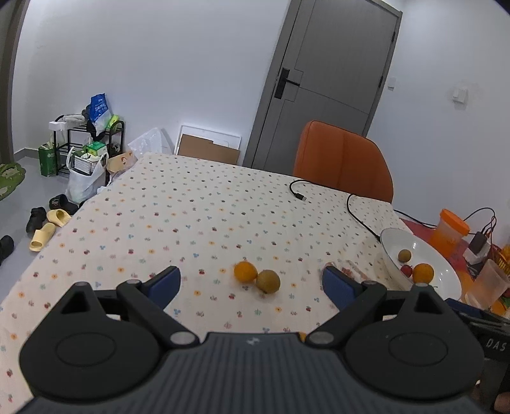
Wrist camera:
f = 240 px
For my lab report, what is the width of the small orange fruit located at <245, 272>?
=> 1.0 inches
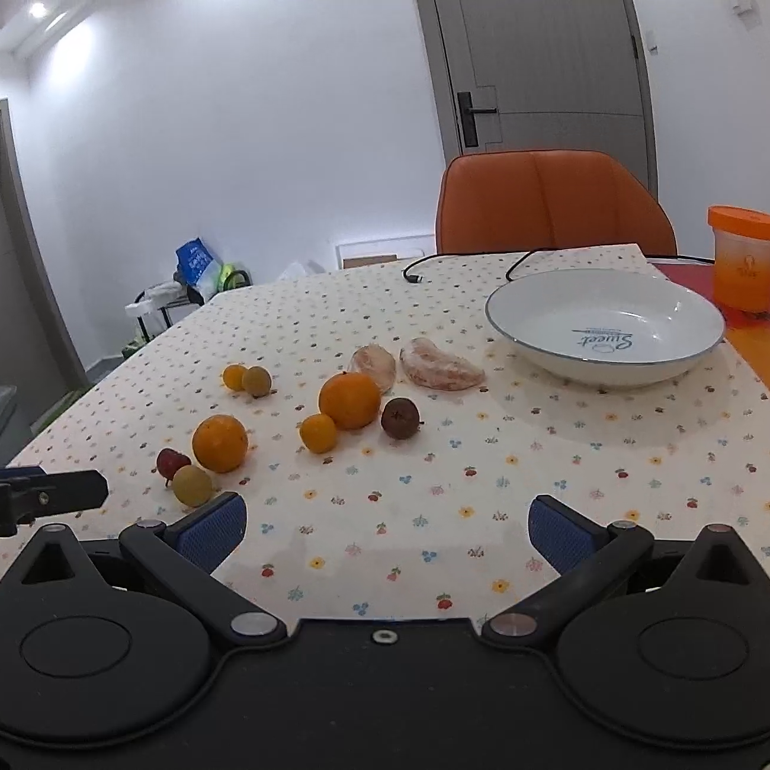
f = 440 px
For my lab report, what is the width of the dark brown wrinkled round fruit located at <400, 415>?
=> 1.0 inches
